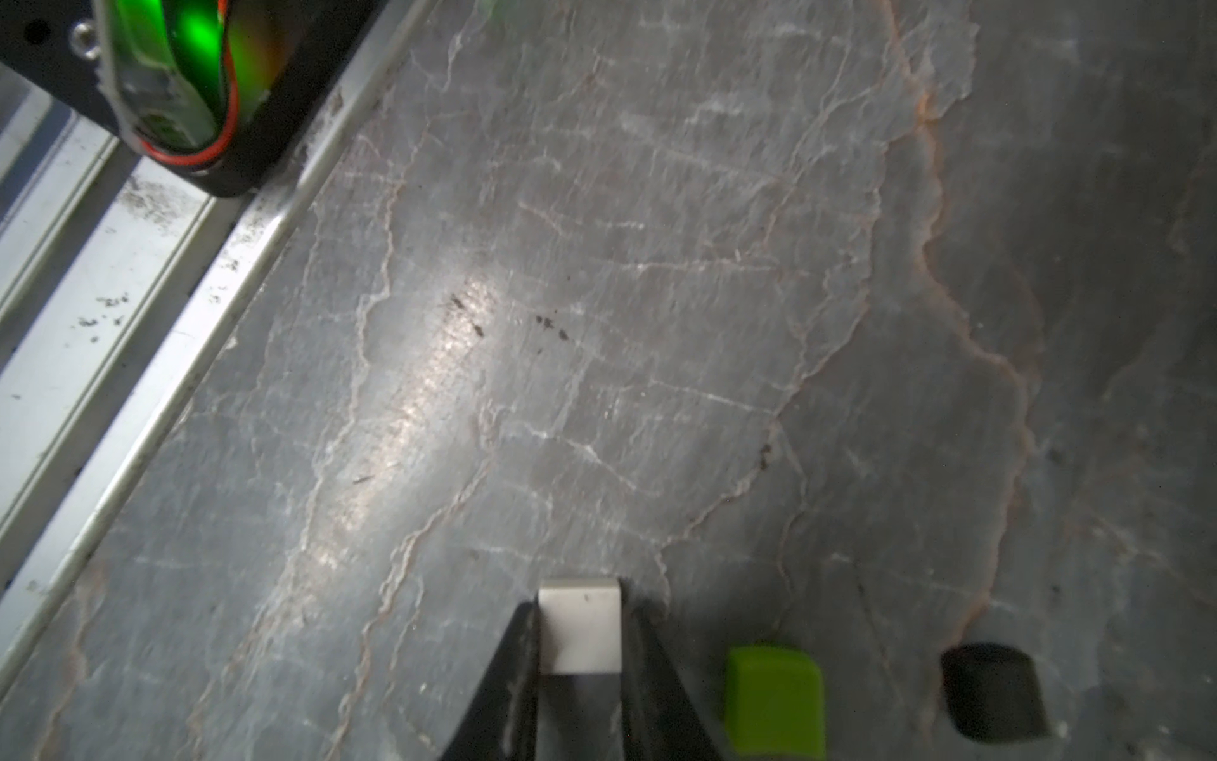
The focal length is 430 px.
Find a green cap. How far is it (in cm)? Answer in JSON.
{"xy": [774, 698], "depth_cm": 8.8}
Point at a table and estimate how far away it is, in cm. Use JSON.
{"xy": [593, 330], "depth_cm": 10.2}
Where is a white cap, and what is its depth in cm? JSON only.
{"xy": [579, 636], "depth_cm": 9.0}
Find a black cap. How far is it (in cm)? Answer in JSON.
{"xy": [991, 689], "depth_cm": 8.9}
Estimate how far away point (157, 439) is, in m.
0.102
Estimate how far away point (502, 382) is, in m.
0.101
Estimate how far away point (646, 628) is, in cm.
8.8
